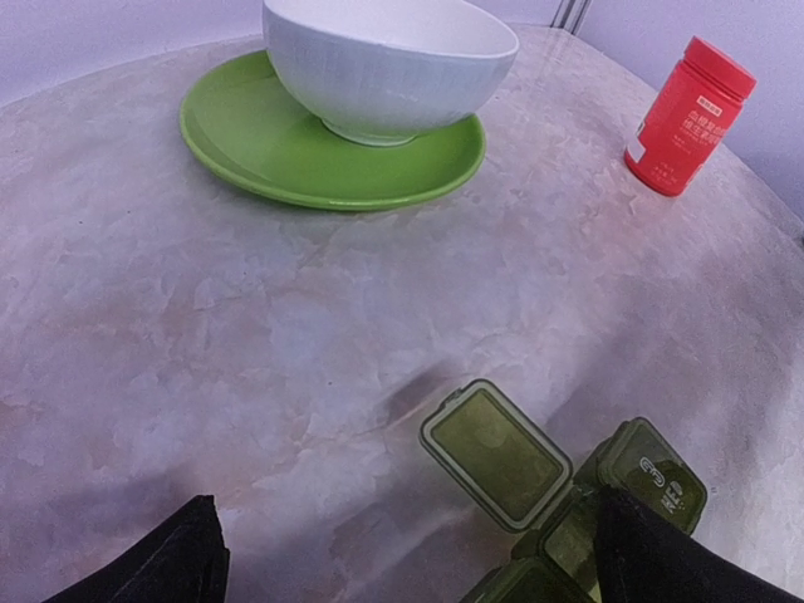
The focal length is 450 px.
Q: In a list sorted by decreasing x-coordinate, would an object exactly at the image centre come before or after the green plate near (244, 126)?
A: before
Q: Would a sideways shift to the camera's left take the gripper away from or toward the red cylindrical bottle near (699, 101)?
A: away from
